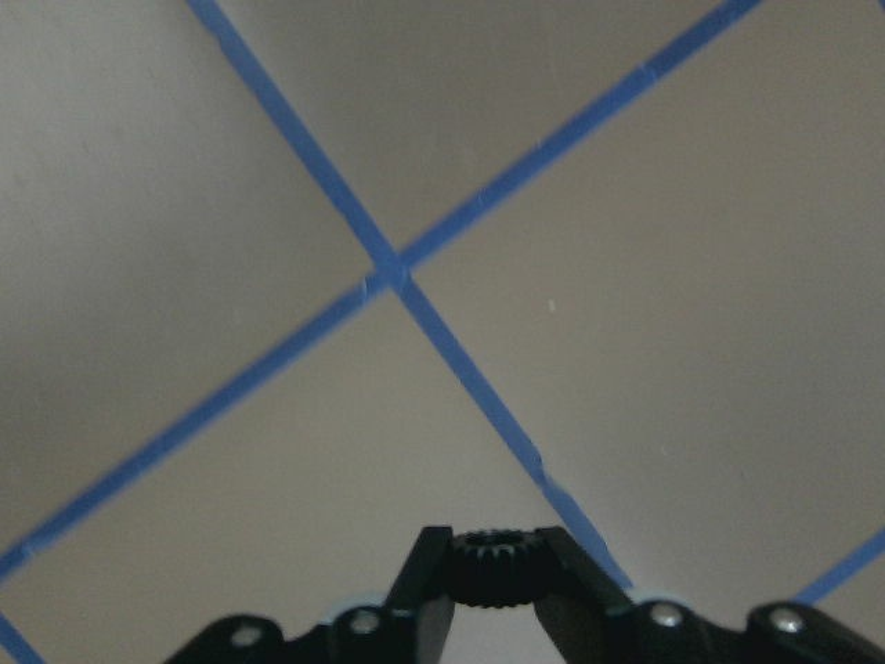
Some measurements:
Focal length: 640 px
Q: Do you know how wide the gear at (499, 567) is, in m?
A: 0.021m
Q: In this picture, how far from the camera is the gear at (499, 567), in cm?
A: 13.4cm
